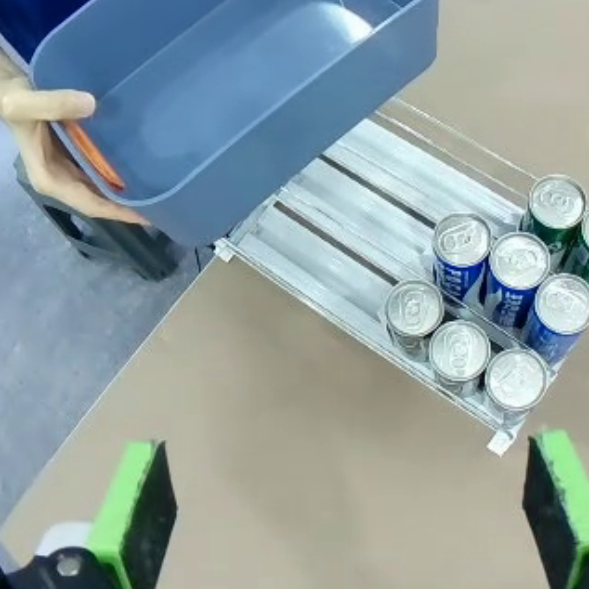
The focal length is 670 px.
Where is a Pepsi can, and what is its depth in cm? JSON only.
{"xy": [461, 235], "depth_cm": 56.8}
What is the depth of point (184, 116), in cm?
53.5
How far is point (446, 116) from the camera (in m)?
0.770
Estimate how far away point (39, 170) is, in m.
0.472
